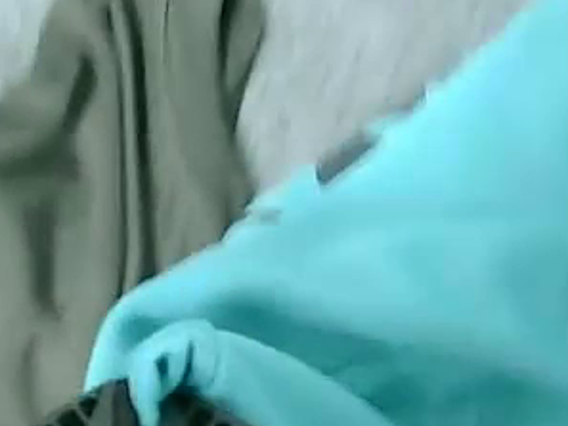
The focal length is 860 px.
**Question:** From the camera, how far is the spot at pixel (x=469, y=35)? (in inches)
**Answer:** approximately 12.1 in

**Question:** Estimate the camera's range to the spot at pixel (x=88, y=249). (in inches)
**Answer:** approximately 11.3 in

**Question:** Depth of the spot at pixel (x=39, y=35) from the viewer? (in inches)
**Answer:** approximately 13.1 in

